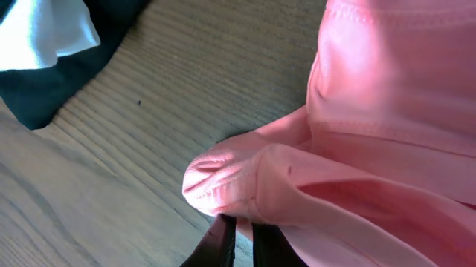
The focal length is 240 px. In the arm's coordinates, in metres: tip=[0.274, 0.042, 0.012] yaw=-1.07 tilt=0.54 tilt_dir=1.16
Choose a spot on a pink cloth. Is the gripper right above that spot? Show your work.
Pink cloth: at (352, 173)
Going straight down, the gripper lands at: (255, 200)
Error right in the image ≈ 0.041 m
Error up in the image ≈ 0.019 m
Image right, in the arm's axes = (cos(yaw), sin(yaw)) = (cos(-1.07), sin(-1.07)) = (0.480, -0.877)
Image up, in the arm's axes = (-sin(yaw), cos(yaw)) = (0.877, 0.480)
Move = error right · image right + error up · image up = 0.041 · (0.480, -0.877) + 0.019 · (0.877, 0.480) = (0.036, -0.027) m
Goal = tip + move = (0.274, 0.042) + (0.036, -0.027) = (0.310, 0.015) m
Length of the move = √(0.036² + (-0.027)²) = 0.045 m
Lined up (within 0.02 m)? 0.045 ≥ 0.02, so no
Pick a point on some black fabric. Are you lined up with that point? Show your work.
Black fabric: at (37, 90)
Going straight down, the gripper lands at: (255, 200)
Error right in the image ≈ -0.132 m
Error up in the image ≈ 0.057 m
Image right, in the arm's axes = (cos(yaw), sin(yaw)) = (cos(-1.07), sin(-1.07)) = (0.480, -0.877)
Image up, in the arm's axes = (-sin(yaw), cos(yaw)) = (0.877, 0.480)
Move = error right · image right + error up · image up = -0.132 · (0.480, -0.877) + 0.057 · (0.877, 0.480) = (-0.013, 0.143) m
Goal = tip + move = (0.274, 0.042) + (-0.013, 0.143) = (0.261, 0.185) m
Length of the move = √((-0.013)² + 0.143²) = 0.144 m
Lined up (within 0.02 m)? 0.144 ≥ 0.02, so no
